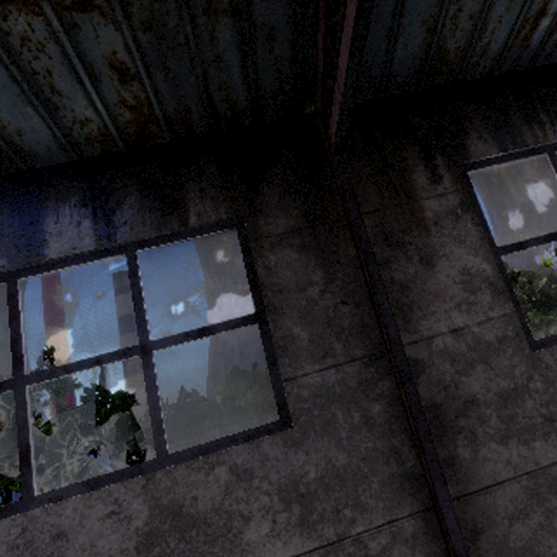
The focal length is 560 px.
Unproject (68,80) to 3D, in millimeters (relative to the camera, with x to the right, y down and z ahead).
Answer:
(-1788, -1725, 4810)

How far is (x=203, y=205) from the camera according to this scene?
5786 mm

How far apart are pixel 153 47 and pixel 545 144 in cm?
437

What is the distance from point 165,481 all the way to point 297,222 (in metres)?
2.58

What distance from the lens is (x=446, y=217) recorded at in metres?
5.70

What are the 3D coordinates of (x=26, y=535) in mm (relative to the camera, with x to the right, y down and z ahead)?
(-1981, 2003, 5197)

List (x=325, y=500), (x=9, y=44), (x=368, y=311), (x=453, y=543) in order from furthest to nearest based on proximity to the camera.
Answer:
(x=368, y=311) → (x=325, y=500) → (x=453, y=543) → (x=9, y=44)

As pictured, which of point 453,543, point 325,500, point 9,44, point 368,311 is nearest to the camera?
point 9,44

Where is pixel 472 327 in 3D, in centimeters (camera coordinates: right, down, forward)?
(194, 46, 545)

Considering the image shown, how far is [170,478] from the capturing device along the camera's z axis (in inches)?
207

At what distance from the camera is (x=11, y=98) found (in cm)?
488

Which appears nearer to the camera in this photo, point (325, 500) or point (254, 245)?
point (325, 500)

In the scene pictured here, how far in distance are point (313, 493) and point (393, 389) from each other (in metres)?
1.12

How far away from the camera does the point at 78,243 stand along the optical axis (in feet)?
18.8

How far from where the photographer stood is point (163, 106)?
5.40 meters

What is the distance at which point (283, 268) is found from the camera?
562 centimetres

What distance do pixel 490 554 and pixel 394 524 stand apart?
85 cm

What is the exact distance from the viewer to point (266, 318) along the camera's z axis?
5.58 meters

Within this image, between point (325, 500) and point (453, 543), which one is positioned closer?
point (453, 543)

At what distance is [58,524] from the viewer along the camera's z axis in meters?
5.21

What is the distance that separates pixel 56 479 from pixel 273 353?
72.7 feet

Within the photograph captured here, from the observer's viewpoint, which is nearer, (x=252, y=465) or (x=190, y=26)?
(x=190, y=26)

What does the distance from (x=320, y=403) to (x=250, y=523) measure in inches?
43.3
